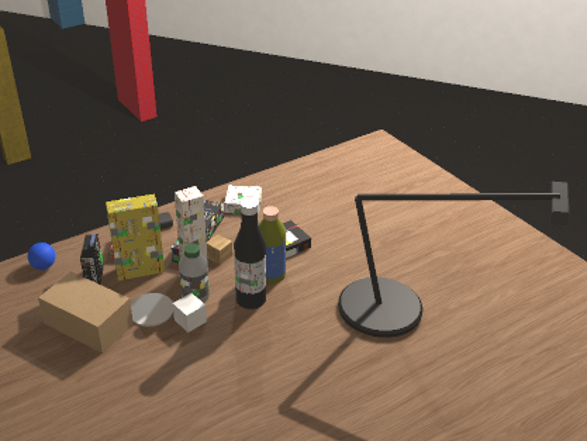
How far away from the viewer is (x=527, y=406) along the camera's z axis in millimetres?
1296

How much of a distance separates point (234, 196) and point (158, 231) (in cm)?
28.4

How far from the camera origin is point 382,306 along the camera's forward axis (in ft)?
4.776

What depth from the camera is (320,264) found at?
5.184 ft

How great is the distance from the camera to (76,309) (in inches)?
53.34

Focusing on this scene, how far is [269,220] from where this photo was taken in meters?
1.451

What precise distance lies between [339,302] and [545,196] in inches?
16.96

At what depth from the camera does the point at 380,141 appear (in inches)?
78.10

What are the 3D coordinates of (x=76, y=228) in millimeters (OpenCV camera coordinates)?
(-820, 32, 2812)

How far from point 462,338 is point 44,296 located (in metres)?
0.776

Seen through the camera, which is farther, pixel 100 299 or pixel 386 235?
pixel 386 235

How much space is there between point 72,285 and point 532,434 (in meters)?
0.844

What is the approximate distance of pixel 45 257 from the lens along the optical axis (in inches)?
59.52

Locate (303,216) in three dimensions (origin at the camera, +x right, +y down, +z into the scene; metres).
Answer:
(0.022, -0.010, 1.714)

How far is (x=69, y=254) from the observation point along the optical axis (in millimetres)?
1587

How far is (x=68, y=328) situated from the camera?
1.379 metres

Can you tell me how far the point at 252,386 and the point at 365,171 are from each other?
2.409 ft

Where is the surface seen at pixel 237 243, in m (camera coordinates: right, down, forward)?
(-0.104, 0.042, 1.391)

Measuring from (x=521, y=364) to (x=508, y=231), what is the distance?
1.284 ft
